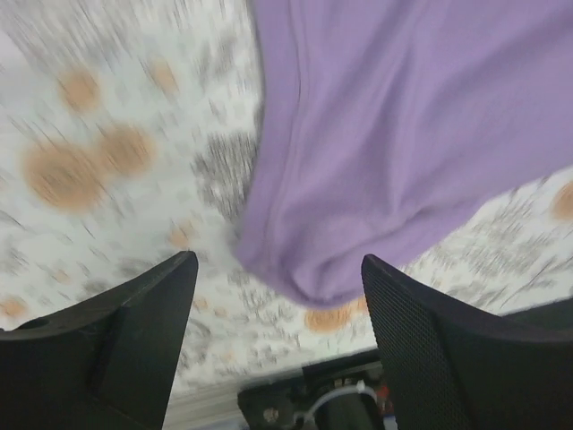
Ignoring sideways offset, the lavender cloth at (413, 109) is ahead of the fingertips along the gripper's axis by 0.11 m.
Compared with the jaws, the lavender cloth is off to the right.
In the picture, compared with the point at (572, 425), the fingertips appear higher.
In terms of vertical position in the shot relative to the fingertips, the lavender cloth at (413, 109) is further up.
